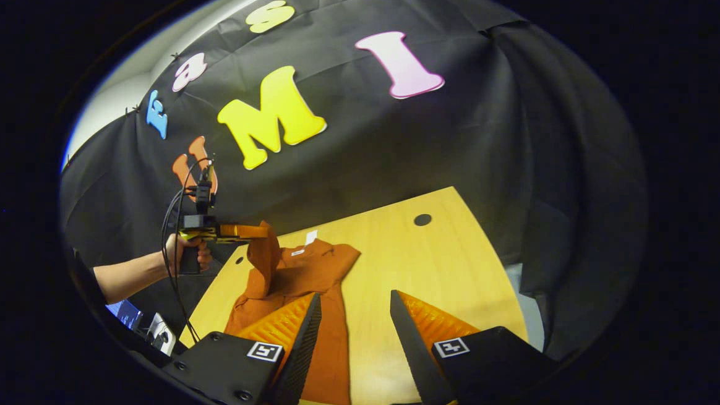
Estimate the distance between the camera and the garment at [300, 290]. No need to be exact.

Roughly 469 mm

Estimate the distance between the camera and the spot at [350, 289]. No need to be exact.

Roughly 445 mm

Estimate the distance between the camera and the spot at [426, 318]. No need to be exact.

Roughly 96 mm

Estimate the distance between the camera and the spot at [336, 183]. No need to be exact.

Roughly 682 mm

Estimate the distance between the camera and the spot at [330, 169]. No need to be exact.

Roughly 651 mm

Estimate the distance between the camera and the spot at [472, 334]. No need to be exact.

Roughly 64 mm

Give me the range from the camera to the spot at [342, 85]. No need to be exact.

Roughly 504 mm

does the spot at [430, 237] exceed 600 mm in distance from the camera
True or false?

False

